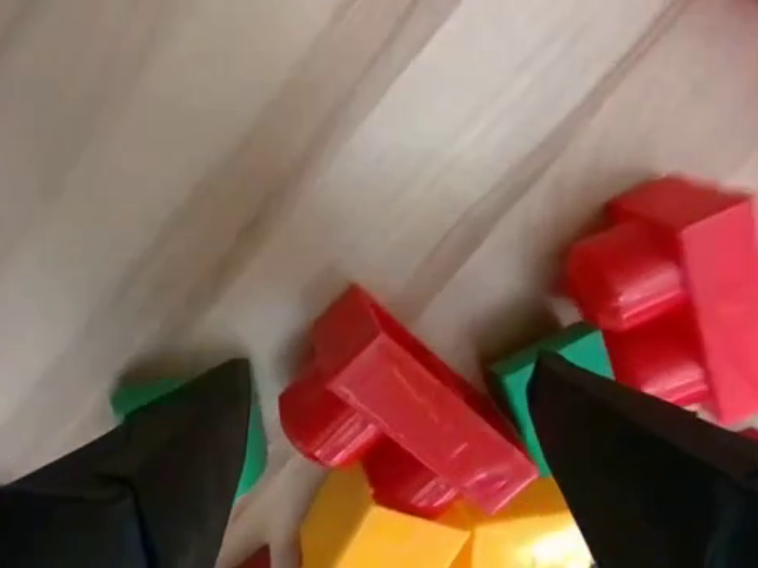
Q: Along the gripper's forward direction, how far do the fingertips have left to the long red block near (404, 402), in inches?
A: 0.2 inches
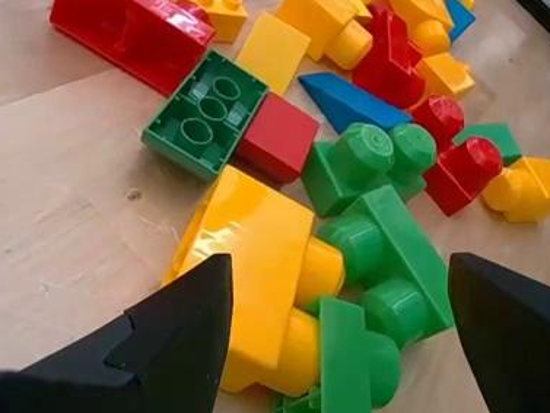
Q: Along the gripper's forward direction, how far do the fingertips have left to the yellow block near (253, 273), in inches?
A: 1.5 inches
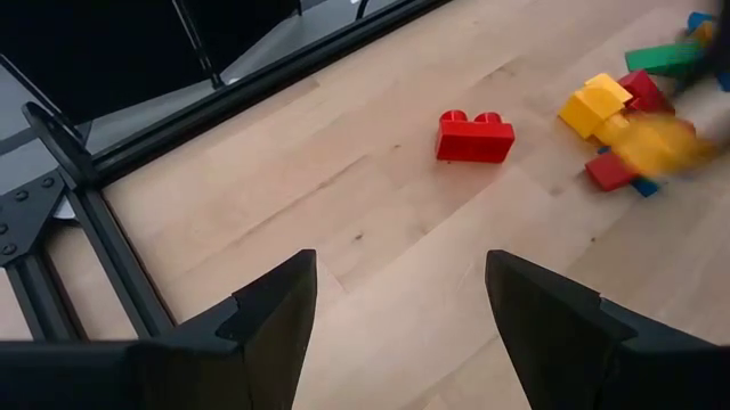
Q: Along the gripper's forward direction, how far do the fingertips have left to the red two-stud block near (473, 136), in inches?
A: 8.9 inches
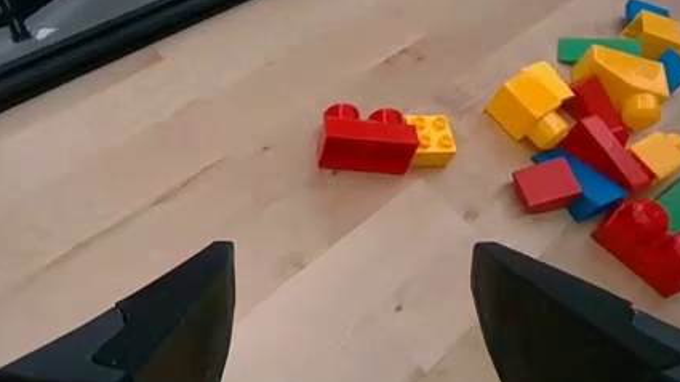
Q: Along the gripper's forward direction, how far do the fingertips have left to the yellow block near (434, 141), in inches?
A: 10.1 inches
